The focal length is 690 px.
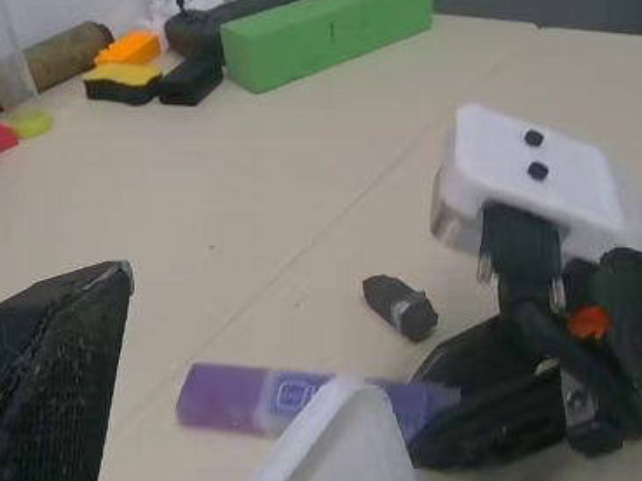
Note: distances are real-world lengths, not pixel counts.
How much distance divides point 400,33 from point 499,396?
503 mm

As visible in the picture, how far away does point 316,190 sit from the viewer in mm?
449

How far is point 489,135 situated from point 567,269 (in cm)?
4.7

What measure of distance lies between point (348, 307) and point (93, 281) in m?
0.267

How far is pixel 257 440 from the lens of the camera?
28.5cm

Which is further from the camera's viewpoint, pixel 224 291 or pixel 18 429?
pixel 224 291

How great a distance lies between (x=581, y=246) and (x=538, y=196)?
2.0cm

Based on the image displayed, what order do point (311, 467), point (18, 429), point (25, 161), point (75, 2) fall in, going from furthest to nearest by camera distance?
point (75, 2) > point (25, 161) > point (311, 467) > point (18, 429)

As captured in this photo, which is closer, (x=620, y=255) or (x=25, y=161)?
(x=620, y=255)

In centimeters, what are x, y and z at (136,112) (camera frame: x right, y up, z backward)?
(-16.5, 11.5, -61.4)

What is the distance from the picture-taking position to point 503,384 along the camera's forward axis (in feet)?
0.757

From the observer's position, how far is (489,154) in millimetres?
207

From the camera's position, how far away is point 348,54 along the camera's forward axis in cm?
63.9

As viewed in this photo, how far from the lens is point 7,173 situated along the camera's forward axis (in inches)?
21.49

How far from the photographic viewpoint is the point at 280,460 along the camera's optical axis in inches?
6.01

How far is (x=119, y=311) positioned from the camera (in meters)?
0.094

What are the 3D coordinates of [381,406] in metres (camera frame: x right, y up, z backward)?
(0.015, -0.042, -0.174)

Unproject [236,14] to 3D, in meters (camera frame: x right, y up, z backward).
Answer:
(-0.084, 0.225, -0.680)

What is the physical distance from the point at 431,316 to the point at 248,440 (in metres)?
0.099

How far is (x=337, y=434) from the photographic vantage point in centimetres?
16.5

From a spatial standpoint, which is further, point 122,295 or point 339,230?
point 339,230

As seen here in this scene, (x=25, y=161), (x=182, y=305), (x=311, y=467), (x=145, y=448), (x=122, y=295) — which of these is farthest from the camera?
(x=25, y=161)

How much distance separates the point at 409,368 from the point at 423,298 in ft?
0.106
